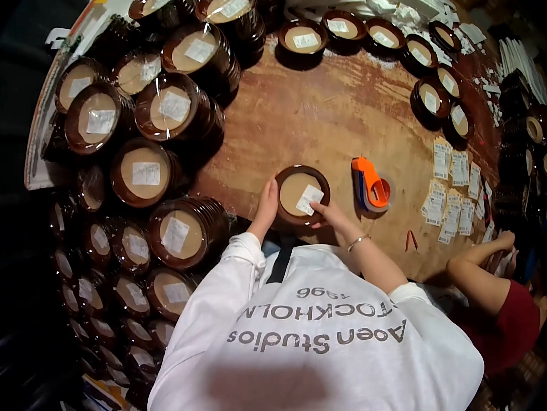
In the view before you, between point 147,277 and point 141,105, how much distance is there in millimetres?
384

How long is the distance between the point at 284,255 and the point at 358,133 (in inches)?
15.98

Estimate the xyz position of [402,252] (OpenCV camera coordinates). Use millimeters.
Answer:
(428, 153, 591)

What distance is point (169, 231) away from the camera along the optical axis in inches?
16.54

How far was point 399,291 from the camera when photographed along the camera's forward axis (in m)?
0.30

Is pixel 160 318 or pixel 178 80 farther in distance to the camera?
pixel 160 318

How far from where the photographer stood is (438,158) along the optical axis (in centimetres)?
55.0

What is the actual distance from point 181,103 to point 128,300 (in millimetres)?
539

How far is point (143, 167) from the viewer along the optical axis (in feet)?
1.29

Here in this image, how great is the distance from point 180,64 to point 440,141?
2.707 ft

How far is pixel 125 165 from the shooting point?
1.197ft

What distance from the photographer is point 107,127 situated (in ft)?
0.97

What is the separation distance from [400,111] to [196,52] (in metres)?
0.62

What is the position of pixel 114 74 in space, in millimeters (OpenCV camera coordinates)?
(-380, -318, 320)

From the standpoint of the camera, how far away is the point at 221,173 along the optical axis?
0.59 m

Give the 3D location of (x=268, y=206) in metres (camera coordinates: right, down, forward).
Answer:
(-0.011, 0.003, 0.468)

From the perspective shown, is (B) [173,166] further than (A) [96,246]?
No

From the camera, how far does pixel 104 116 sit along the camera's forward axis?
286 millimetres

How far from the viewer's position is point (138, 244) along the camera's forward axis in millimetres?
438

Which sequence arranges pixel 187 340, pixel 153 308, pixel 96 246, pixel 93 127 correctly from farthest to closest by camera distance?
pixel 96 246, pixel 153 308, pixel 93 127, pixel 187 340

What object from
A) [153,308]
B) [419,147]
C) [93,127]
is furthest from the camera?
[419,147]

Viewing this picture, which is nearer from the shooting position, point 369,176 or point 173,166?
point 173,166

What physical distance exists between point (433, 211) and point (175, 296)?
0.82 m
